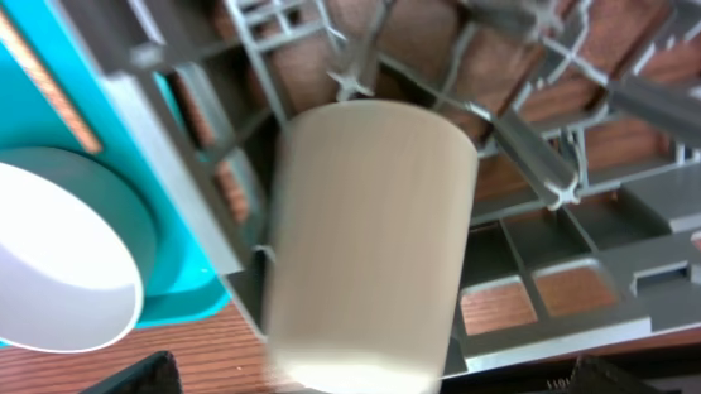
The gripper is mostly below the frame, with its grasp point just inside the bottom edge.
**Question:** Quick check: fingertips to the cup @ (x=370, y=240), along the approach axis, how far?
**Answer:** approx. 3.7cm

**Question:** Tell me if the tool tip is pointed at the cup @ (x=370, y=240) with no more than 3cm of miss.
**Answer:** yes

